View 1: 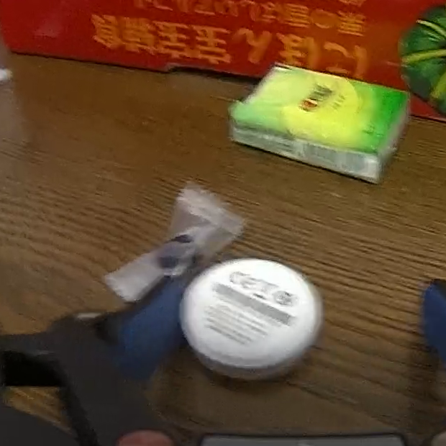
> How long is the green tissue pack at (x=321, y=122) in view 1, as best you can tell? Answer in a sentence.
I'd say 6.7 cm.
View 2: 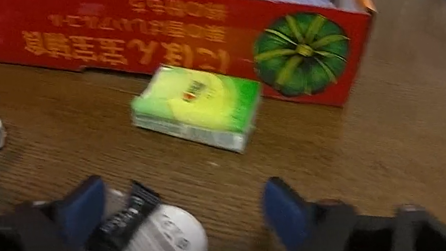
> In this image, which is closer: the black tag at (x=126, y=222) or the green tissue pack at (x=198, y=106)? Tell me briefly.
Going with the black tag.
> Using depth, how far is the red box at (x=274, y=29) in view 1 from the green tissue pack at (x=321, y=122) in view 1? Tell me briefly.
Just about 6.1 cm.
